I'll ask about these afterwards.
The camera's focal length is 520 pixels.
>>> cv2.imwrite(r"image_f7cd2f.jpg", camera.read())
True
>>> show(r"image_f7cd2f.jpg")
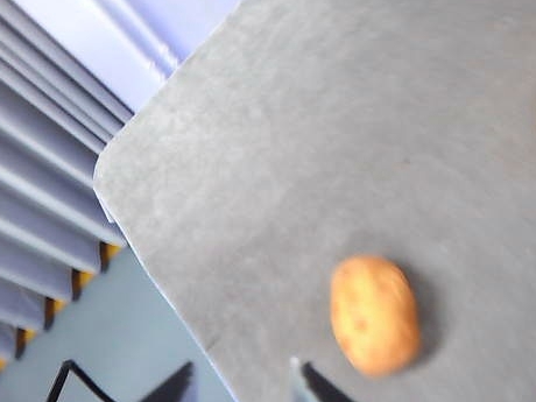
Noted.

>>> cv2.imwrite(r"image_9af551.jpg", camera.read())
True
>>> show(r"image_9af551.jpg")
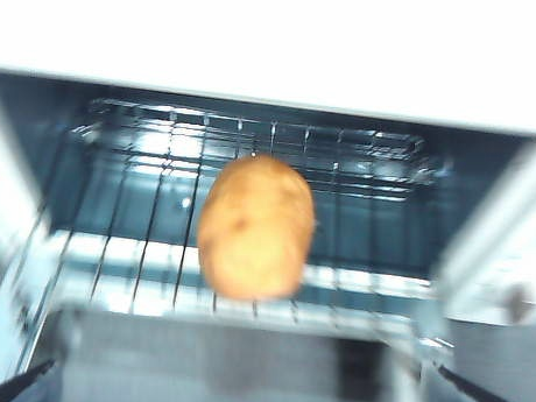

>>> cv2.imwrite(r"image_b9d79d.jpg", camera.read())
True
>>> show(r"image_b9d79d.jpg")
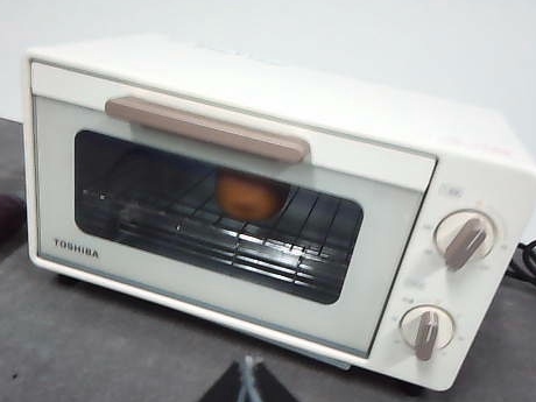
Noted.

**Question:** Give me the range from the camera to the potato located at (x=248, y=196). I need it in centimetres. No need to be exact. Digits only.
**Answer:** 38

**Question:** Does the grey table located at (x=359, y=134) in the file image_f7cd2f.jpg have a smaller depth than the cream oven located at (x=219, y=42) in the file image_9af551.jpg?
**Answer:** No

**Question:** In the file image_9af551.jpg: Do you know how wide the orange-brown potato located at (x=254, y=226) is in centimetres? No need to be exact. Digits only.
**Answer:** 6

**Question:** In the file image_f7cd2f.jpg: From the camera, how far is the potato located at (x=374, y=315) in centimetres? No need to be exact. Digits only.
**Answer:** 37

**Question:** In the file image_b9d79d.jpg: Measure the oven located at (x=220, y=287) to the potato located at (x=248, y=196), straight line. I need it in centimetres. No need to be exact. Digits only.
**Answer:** 8

